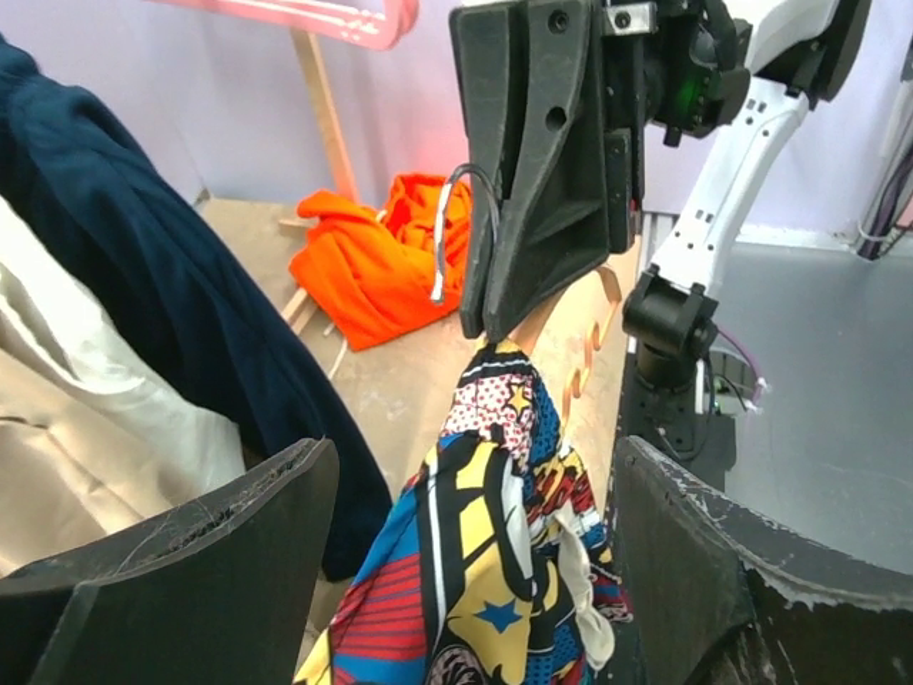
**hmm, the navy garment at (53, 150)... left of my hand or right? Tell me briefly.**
Left, as far as I can tell.

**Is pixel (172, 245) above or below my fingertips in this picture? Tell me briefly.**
In the picture, pixel (172, 245) is above the fingertips.

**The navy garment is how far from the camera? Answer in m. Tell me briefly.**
Roughly 0.294 meters.

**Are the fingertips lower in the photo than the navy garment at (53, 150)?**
Yes.

